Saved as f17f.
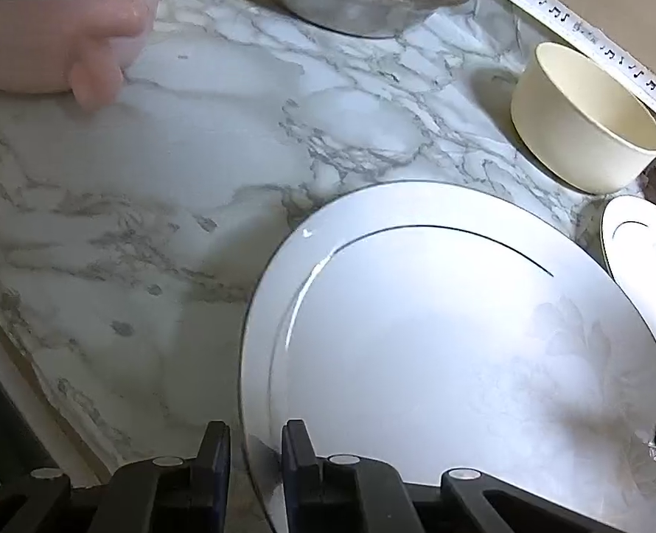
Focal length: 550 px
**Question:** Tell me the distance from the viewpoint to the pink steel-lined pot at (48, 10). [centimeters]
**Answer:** 19.9 cm

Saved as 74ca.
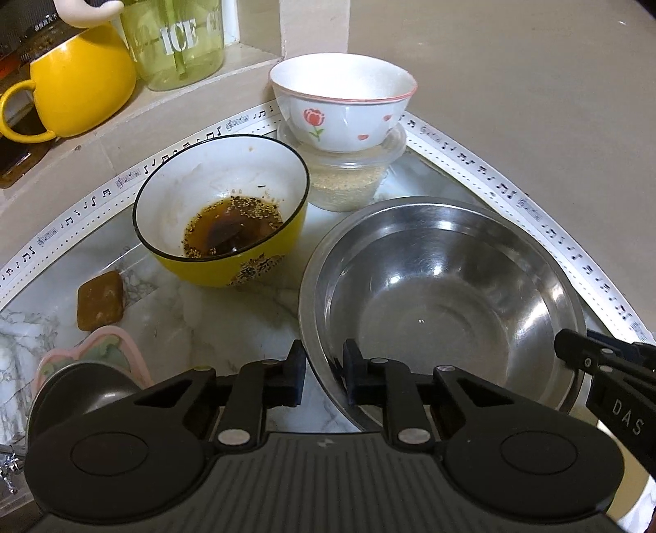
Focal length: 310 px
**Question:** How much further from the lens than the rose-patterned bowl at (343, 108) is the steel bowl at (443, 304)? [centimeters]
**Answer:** 3.7 cm

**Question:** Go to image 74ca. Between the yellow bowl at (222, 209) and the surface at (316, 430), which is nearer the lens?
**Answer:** the surface at (316, 430)

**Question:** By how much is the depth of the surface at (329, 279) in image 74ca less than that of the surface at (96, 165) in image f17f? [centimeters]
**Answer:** 5.7 cm

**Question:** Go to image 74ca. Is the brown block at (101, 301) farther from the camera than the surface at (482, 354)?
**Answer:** yes

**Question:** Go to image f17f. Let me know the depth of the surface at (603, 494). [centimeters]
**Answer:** 19.2 cm

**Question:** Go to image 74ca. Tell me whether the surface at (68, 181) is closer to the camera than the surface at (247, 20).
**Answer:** yes

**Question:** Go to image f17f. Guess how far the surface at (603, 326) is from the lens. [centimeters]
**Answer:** 23.5 cm

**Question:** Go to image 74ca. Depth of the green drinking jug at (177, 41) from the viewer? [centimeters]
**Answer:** 16.4 cm

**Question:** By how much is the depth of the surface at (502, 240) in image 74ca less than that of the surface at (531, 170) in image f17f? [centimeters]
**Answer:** 15.4 cm

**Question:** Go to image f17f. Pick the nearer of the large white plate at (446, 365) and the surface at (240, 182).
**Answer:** the large white plate at (446, 365)

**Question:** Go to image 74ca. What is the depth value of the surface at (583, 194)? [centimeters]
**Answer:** 16.5 cm

